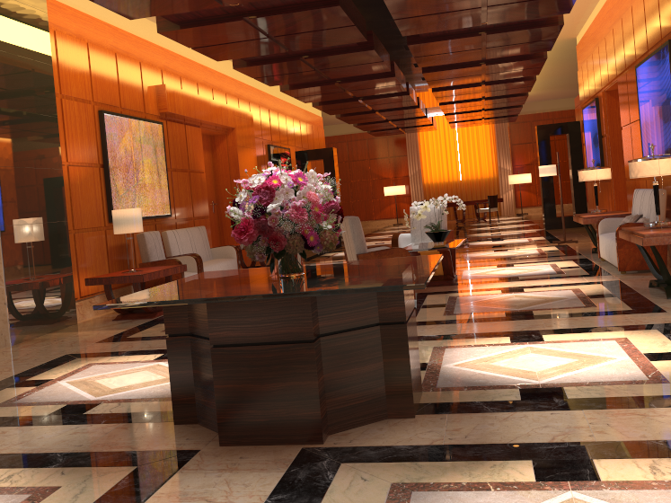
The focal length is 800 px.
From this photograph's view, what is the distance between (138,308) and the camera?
9.25m

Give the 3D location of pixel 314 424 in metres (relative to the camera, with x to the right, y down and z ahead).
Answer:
(-0.10, 0.82, 3.80)

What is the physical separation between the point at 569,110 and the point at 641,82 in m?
20.2

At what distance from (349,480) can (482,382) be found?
66.3 inches

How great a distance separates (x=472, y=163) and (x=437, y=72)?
16651 millimetres

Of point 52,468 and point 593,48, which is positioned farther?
point 593,48

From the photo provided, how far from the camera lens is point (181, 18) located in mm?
8910

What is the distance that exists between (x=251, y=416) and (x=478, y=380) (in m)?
1.58

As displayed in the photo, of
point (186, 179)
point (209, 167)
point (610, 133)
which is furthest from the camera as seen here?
point (209, 167)

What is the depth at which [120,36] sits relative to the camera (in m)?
10.9

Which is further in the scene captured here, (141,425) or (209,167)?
(209,167)

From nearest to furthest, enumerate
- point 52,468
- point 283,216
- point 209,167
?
point 52,468 → point 283,216 → point 209,167

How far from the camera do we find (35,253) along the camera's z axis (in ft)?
27.3

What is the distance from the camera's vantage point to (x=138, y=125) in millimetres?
11125

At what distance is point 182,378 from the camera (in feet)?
14.2

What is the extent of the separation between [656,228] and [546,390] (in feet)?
12.7

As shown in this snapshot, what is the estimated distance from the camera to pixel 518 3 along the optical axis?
9432 millimetres

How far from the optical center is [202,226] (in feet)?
41.8

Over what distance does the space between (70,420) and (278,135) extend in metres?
15.1

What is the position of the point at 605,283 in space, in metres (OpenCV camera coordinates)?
(2.89, 0.34, 8.68)

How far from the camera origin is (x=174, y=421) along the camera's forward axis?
4.36 meters

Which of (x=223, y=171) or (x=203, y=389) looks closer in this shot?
(x=203, y=389)

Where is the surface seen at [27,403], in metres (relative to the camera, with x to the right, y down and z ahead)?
(-2.02, 1.00, 5.19)
